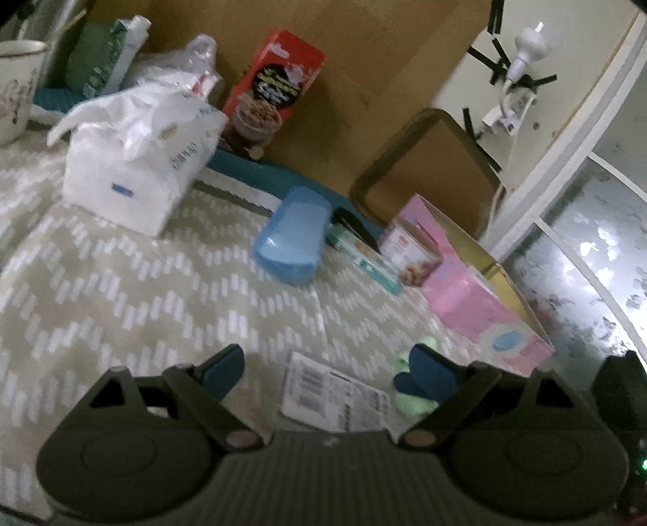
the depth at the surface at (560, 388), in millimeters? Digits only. 64
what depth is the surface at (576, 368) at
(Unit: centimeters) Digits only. 49.3
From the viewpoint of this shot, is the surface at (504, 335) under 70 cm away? Yes.
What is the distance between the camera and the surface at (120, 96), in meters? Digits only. 0.125
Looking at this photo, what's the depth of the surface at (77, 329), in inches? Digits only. 4.0
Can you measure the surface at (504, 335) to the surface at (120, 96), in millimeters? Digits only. 492
